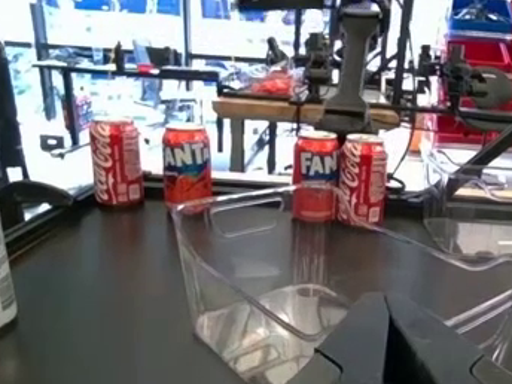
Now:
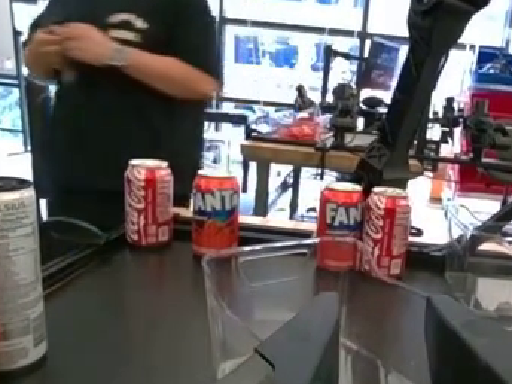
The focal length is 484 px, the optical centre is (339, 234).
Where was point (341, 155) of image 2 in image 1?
[316, 108]
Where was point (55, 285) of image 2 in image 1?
[24, 247]
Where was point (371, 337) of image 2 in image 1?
[351, 283]
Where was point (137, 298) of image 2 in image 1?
[110, 257]
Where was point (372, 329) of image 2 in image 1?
[352, 277]
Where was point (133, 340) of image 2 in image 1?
[107, 298]
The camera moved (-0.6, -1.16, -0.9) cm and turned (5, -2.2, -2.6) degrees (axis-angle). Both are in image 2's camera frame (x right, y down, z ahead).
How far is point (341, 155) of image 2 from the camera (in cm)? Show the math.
Same point in image 1: (316, 108)
Lens distortion: small
Corrected for the turn = (316, 108) rotated by (-5, 2.2, 2.6) degrees = (340, 152)
Disparity in y = 152 − 155 = -3 px, too small to triangulate
Depth ≈ 207.0 cm
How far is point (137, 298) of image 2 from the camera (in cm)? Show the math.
Same point in image 1: (110, 257)
Lens distortion: small
Corrected for the turn = (110, 257) rotated by (-5, 2.2, 2.6) degrees = (129, 289)
Disparity in y = 289 − 298 = -9 px, too small to triangulate
Depth ≈ 57.0 cm
